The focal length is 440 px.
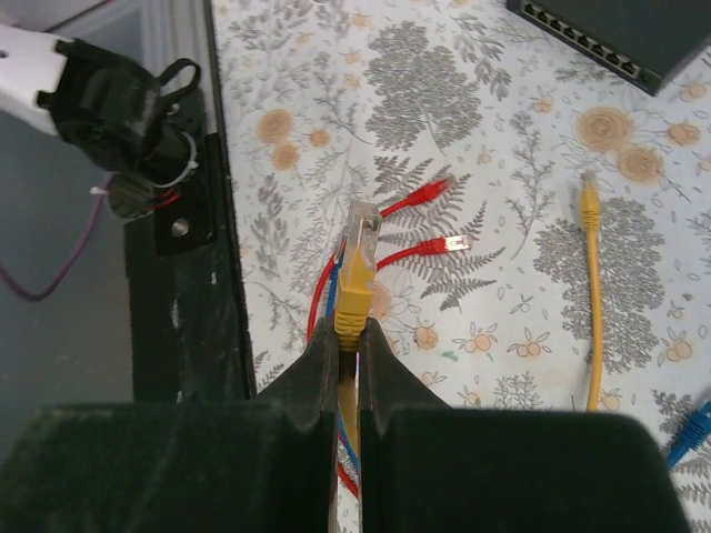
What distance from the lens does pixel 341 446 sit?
344 millimetres

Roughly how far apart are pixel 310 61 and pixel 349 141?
11.3 centimetres

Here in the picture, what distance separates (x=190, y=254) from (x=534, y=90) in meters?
0.358

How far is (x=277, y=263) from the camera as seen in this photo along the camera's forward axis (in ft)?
1.335

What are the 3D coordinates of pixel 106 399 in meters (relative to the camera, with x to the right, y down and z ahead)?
(-0.247, 0.127, 0.428)

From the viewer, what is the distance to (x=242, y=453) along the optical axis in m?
0.033

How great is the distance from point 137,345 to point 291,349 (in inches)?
6.69

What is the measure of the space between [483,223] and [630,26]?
18.9 centimetres

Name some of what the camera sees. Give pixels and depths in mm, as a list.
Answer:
- yellow plug (358, 261): 116 mm
- switch (622, 33): 338 mm

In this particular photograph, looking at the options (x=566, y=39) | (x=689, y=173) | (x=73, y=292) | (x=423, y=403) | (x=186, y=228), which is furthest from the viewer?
(x=73, y=292)

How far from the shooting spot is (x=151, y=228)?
46.5cm

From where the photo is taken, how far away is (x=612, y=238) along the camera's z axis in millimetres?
326

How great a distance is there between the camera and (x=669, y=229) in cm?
31.6

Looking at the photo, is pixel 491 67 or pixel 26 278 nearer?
pixel 491 67

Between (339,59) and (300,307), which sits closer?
(300,307)

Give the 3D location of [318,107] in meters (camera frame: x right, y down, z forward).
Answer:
(-0.038, -0.166, 0.439)

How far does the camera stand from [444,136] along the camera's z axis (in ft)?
1.276

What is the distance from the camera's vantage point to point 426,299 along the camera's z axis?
35.7 cm
